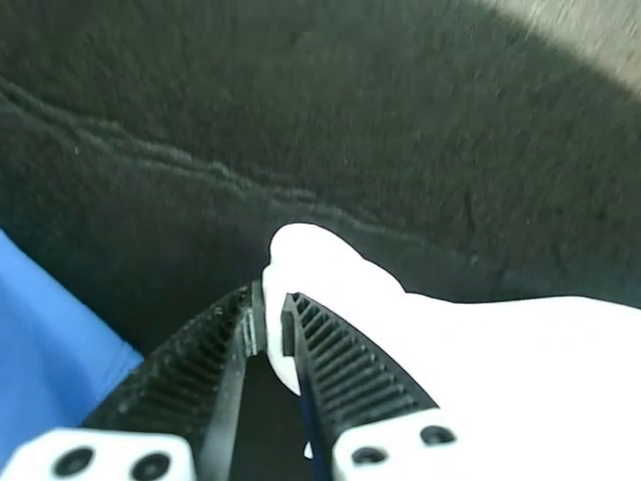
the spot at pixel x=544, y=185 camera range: 20 cm
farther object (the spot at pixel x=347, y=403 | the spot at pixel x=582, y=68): the spot at pixel x=582, y=68
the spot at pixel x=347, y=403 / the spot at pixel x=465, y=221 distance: 14 cm
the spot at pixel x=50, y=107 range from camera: 19 cm
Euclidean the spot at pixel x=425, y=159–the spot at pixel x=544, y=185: 6 cm
